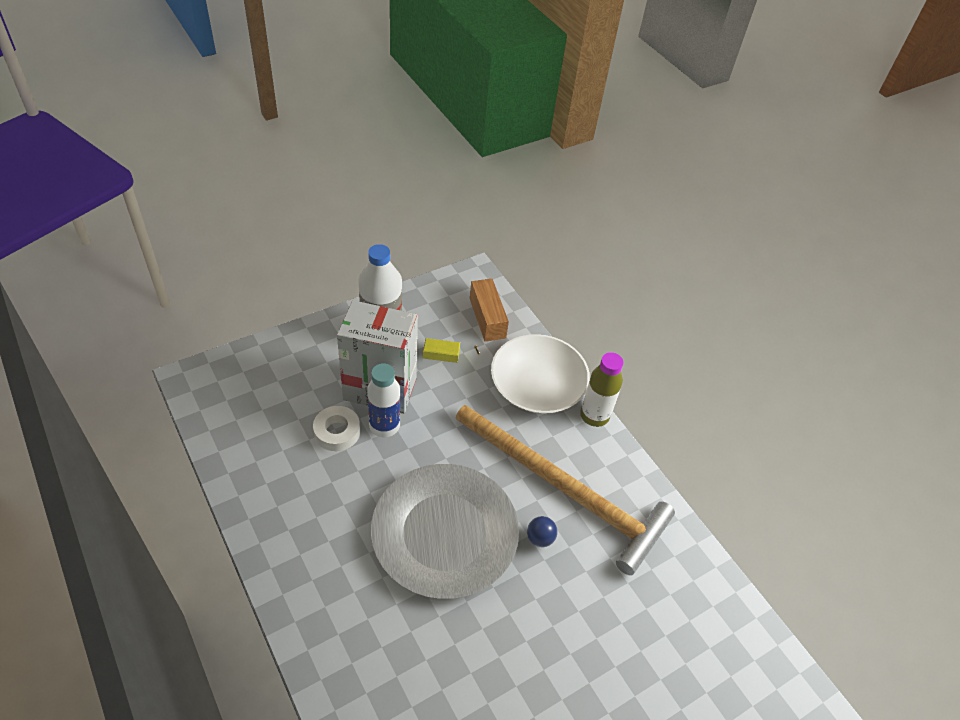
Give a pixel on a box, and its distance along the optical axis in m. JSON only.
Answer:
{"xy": [375, 346], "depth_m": 1.063}

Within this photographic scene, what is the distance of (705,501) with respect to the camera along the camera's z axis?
2.064 metres

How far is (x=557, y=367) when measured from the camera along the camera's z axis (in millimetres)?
1237

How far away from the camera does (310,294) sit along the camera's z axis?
94.85 inches

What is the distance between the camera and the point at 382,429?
1126mm

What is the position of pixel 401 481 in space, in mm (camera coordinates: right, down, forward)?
(-106, 163, 1082)

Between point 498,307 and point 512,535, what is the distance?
0.377 meters

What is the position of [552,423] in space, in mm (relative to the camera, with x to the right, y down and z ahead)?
(106, 93, 1179)

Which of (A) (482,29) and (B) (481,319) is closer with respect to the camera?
(B) (481,319)

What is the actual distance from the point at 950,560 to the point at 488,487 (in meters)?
1.522

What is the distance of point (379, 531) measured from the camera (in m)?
1.035

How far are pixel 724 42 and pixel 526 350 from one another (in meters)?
2.426

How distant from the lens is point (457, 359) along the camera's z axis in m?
1.228

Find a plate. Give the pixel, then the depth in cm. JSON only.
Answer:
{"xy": [445, 531], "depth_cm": 105.3}

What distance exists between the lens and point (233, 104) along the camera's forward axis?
2973 mm

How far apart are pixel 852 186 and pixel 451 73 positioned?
4.975ft

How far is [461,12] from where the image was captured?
8.904 ft

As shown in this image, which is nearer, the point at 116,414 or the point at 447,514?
the point at 447,514

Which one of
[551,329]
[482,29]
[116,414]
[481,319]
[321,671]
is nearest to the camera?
[321,671]
